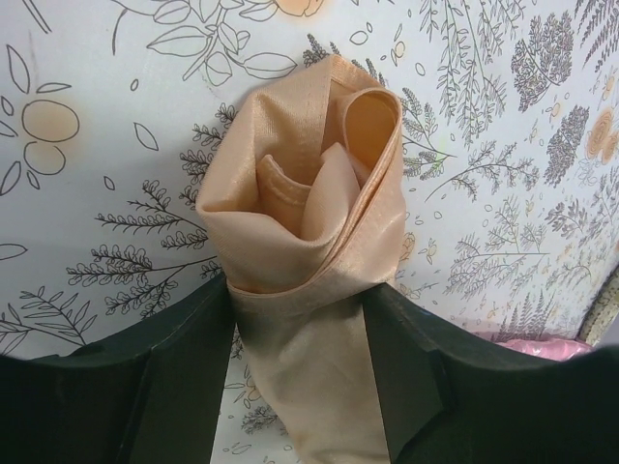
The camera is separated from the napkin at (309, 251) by 11.1 cm.
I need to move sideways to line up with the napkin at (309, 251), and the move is 0.4 cm right.
